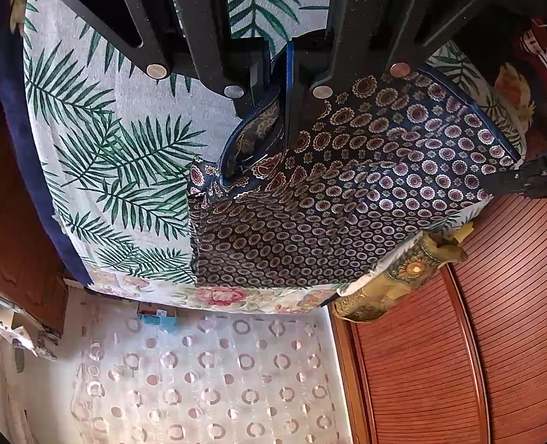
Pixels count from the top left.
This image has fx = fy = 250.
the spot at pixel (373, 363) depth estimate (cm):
113
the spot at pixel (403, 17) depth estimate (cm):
4
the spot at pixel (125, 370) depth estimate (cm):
143
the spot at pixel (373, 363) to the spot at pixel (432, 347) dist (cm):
40
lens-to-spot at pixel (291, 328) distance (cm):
218
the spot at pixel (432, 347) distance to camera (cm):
83
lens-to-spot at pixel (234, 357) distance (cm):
185
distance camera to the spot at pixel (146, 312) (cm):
159
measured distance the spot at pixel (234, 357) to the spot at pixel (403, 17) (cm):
218
